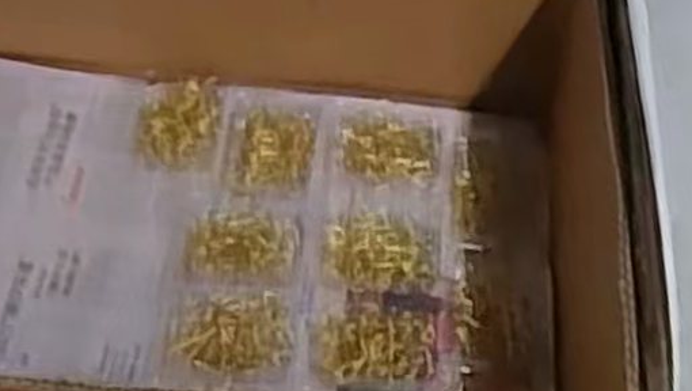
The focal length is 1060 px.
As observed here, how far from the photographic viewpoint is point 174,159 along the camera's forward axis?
70.1 cm

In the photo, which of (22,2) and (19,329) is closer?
(19,329)

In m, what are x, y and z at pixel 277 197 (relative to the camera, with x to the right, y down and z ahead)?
(-0.044, 0.001, 0.678)

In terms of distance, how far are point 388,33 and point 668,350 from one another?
328 mm

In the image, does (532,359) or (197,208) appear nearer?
(532,359)

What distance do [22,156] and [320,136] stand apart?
197 mm

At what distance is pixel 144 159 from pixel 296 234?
123 millimetres

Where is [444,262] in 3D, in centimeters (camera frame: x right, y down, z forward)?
(6.1, 4.2, 65.5)

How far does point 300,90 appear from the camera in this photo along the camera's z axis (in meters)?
0.75

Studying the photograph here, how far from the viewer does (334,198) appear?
2.259 feet

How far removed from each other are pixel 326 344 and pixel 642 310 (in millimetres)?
209

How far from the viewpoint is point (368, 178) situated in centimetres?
69.7

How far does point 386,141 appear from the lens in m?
0.70

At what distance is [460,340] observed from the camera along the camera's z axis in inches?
24.46

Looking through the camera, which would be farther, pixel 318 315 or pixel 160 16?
pixel 160 16

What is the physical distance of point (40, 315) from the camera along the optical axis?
0.62 m

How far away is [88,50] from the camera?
29.15 inches

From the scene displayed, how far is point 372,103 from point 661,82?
0.25m

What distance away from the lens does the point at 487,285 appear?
0.65 metres

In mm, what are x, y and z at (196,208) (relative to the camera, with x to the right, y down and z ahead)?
(-96, 8, 678)

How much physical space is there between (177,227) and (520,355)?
227 mm
